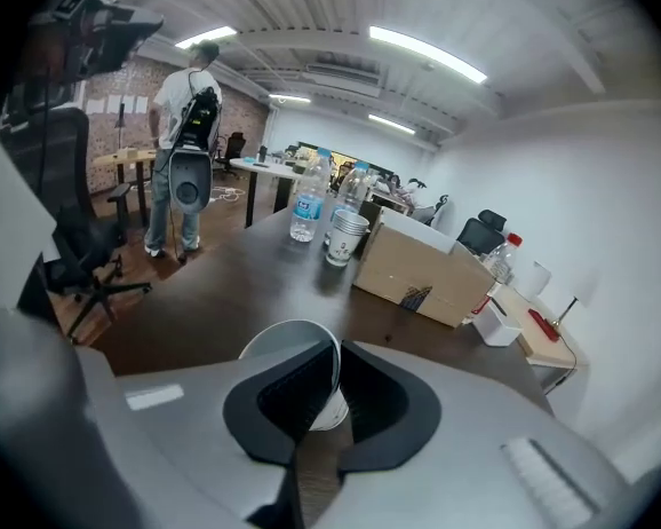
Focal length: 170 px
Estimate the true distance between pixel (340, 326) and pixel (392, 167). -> I get 522.3 centimeters.
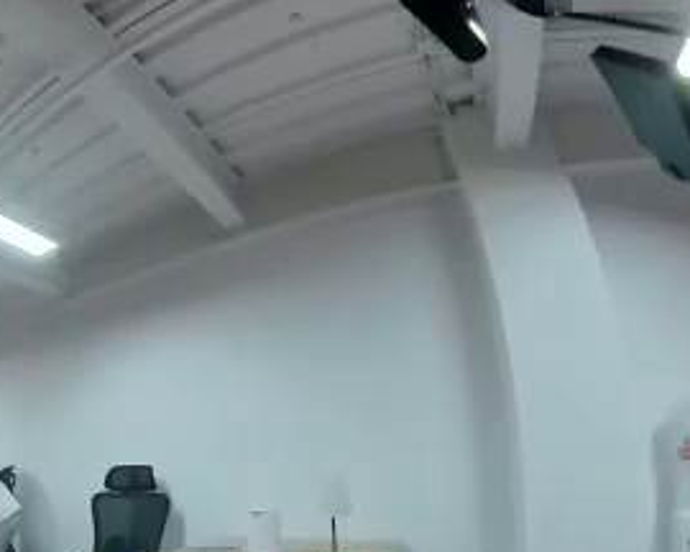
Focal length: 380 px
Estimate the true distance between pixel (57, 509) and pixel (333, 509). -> I get 230.5 centimeters.
